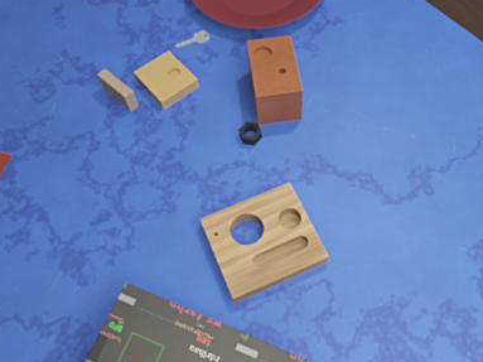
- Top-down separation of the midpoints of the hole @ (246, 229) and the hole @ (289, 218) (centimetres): 5
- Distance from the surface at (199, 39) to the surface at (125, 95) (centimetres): 15
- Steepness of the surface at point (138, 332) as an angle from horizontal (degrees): 15
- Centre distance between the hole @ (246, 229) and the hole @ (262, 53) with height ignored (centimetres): 22
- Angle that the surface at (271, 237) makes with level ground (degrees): 0
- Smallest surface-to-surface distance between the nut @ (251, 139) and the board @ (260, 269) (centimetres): 7
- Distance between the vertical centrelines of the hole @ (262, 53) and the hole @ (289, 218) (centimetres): 21
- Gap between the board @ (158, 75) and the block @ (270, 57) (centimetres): 7
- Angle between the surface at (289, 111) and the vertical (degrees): 0
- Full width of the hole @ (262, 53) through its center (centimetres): 2
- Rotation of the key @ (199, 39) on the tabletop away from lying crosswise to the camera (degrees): 23
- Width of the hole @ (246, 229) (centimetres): 4
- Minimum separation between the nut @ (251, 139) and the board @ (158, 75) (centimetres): 9
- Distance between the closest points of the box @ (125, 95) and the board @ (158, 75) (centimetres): 2
